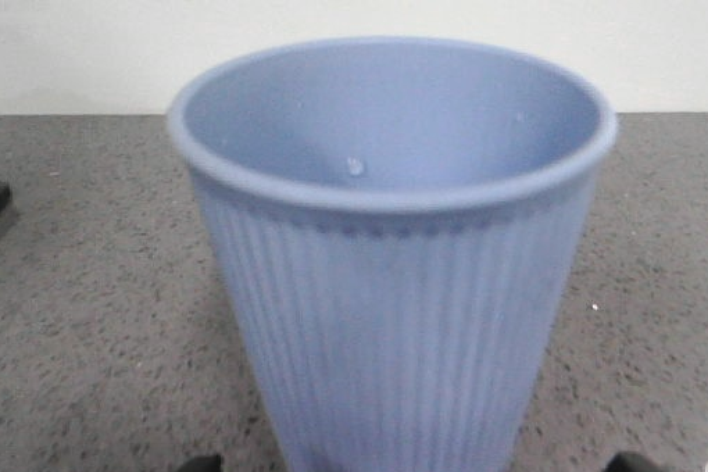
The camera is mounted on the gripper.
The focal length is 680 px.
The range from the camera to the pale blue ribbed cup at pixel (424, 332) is 11.4 centimeters.
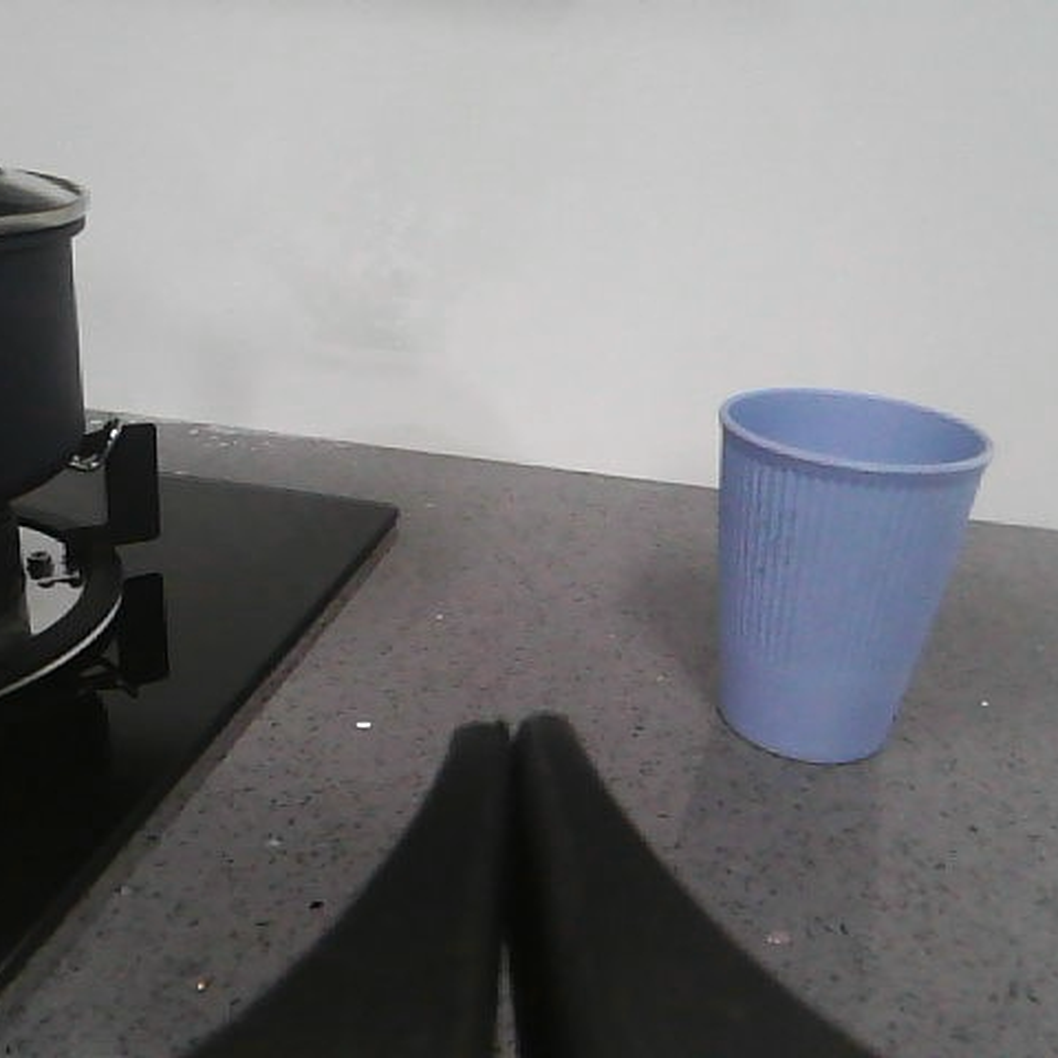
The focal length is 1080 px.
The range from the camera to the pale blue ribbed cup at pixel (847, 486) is 30.1 centimeters.
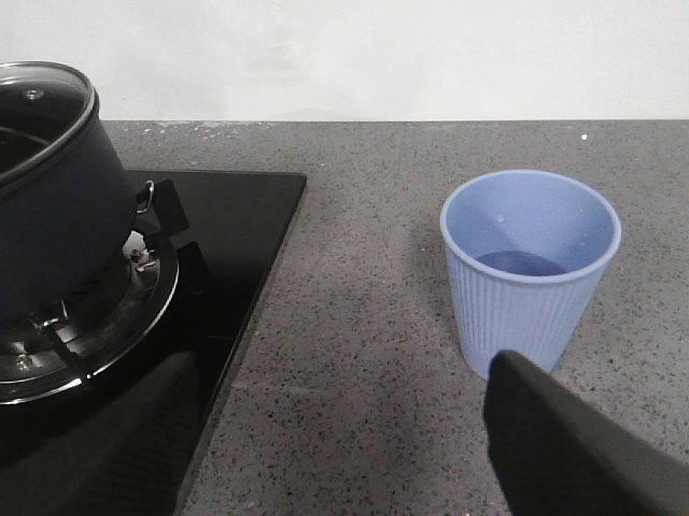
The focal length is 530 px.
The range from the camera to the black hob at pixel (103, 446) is 7.6 centimeters.
